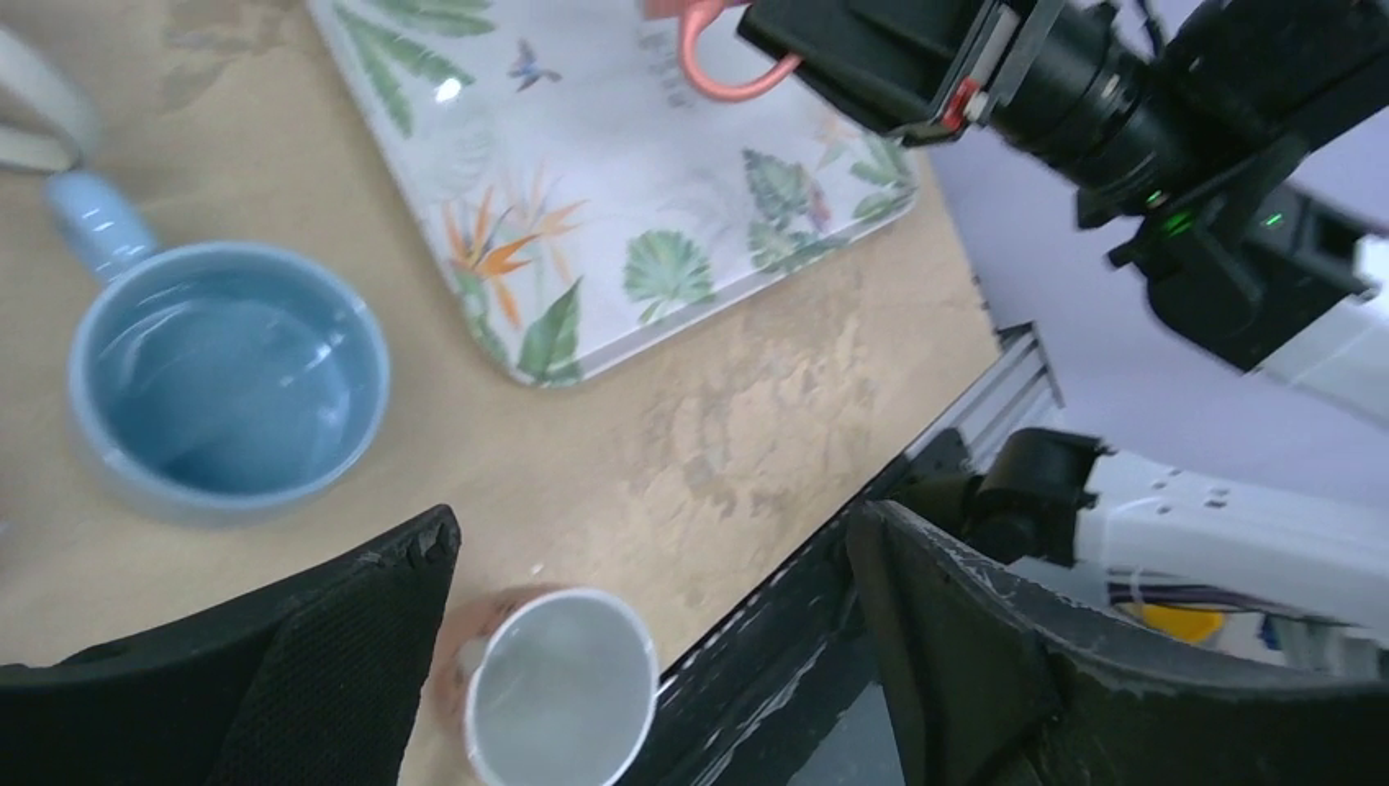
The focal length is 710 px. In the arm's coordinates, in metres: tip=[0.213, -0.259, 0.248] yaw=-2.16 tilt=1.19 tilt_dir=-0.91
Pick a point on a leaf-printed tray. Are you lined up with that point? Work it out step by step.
Leaf-printed tray: pixel (619, 200)
Where the gripper would land if lowered vertically: (373, 549)
Error right in the image ≈ 0.115 m
Error up in the image ≈ 0.215 m
Image right, in the arm's axes = (cos(yaw), sin(yaw)) = (cos(-2.16), sin(-2.16)) = (-0.556, -0.831)
Image up, in the arm's axes = (-sin(yaw), cos(yaw)) = (0.831, -0.556)
Move = error right · image right + error up · image up = 0.115 · (-0.556, -0.831) + 0.215 · (0.831, -0.556) = (0.115, -0.215) m
Goal = tip + move = (0.213, -0.259) + (0.115, -0.215) = (0.328, -0.474) m
Length of the move = √(0.115² + (-0.215)²) = 0.244 m
Lined up (within 0.02 m)? 0.244 ≥ 0.02, so no
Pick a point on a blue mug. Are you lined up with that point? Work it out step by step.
Blue mug: pixel (228, 361)
Where the gripper would land if lowered vertically: (373, 549)
Error right in the image ≈ -0.069 m
Error up in the image ≈ 0.076 m
Image right, in the arm's axes = (cos(yaw), sin(yaw)) = (cos(-2.16), sin(-2.16)) = (-0.556, -0.831)
Image up, in the arm's axes = (-sin(yaw), cos(yaw)) = (0.831, -0.556)
Move = error right · image right + error up · image up = -0.069 · (-0.556, -0.831) + 0.076 · (0.831, -0.556) = (0.102, 0.015) m
Goal = tip + move = (0.213, -0.259) + (0.102, 0.015) = (0.315, -0.244) m
Length of the move = √(0.102² + 0.015²) = 0.103 m
Lined up (within 0.02 m)? 0.103 ≥ 0.02, so no
